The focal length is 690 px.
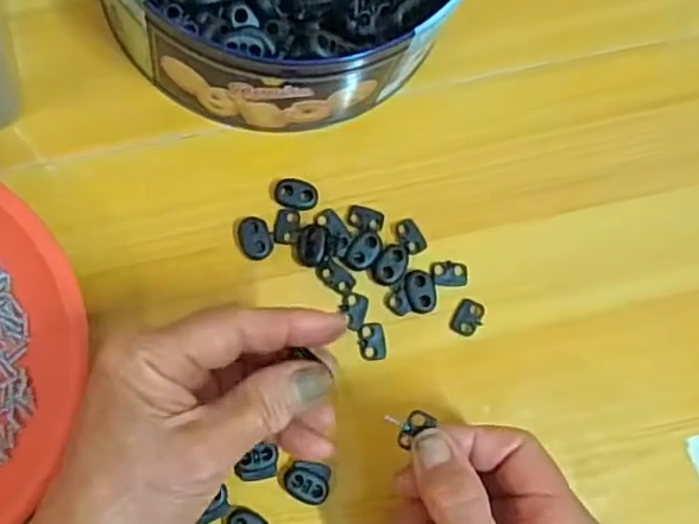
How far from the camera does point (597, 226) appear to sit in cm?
37.8

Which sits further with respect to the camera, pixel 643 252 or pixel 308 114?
pixel 643 252

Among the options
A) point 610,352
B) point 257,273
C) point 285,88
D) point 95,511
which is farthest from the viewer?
point 610,352

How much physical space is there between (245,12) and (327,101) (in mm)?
56

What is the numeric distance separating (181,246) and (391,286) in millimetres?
107

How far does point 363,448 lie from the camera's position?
33.7 centimetres

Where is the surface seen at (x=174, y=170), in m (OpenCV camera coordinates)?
(-0.090, -0.047, 0.347)

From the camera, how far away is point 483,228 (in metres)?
0.367

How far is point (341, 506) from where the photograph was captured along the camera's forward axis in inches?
13.02

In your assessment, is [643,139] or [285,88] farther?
[643,139]

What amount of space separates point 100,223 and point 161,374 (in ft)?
0.373

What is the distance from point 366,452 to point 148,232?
152mm

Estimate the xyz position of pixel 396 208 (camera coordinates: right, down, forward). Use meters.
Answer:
(0.023, -0.027, 0.363)

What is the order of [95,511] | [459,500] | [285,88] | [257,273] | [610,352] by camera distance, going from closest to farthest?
[95,511] < [459,500] < [285,88] < [257,273] < [610,352]

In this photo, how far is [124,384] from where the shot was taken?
240 millimetres

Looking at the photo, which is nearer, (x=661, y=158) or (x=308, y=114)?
(x=308, y=114)

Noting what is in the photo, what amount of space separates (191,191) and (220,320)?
109 millimetres

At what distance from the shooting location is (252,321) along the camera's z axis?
0.264 meters

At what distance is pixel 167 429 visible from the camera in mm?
241

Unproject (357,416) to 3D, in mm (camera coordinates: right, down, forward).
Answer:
(3, 75, 338)

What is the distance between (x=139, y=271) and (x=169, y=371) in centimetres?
9.6

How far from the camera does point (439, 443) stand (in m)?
0.290

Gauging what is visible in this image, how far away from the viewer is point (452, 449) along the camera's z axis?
290 millimetres
